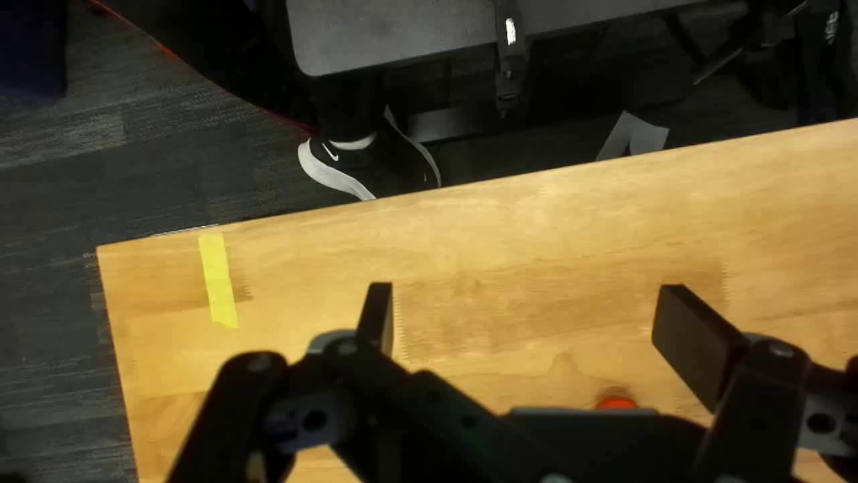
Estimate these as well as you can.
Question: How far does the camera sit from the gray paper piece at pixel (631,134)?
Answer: Around 1120 mm

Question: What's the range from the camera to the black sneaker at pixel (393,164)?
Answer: Around 1040 mm

